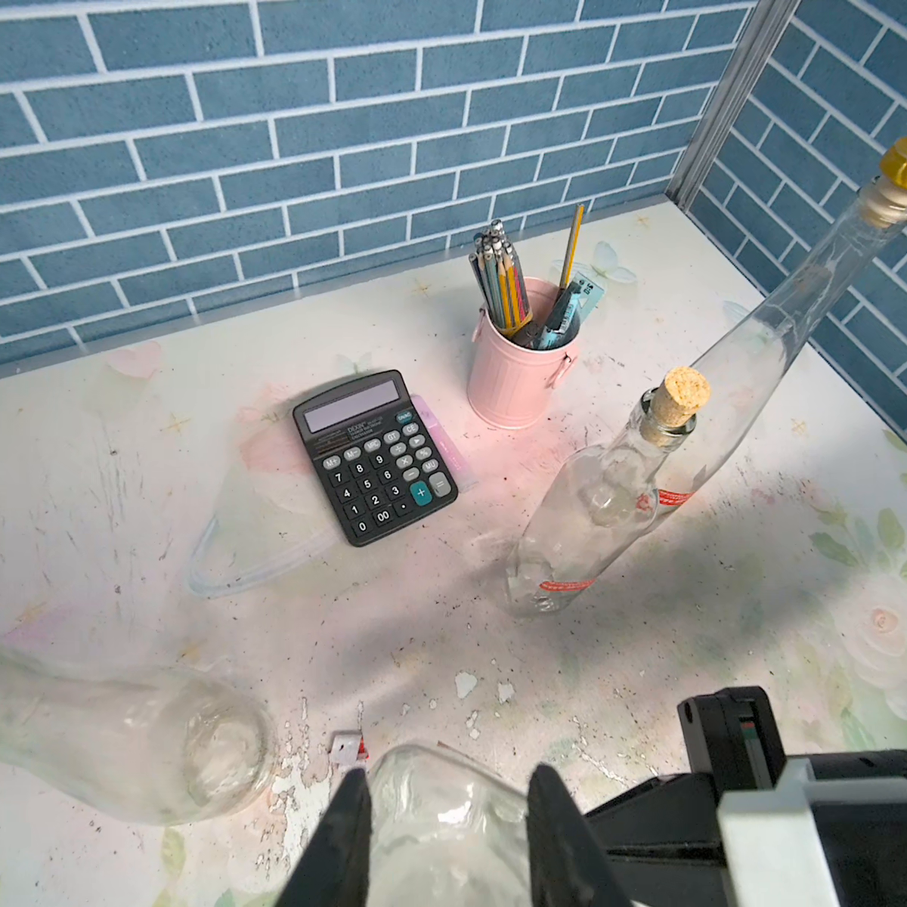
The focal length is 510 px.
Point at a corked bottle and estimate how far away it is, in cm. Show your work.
Position in the image: (595, 515)
Opposite edges: (571, 457), (644, 533)
Size in the image = √((644 - 571)² + (533 - 457)²) = 105 px
Real size ≈ 6.5 cm
Depth = focal length × real size / size in the image = 510 × 6.5 / 105 = 31.6 cm
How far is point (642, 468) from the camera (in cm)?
28.3
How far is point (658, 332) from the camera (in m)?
0.666
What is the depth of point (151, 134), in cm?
43.7
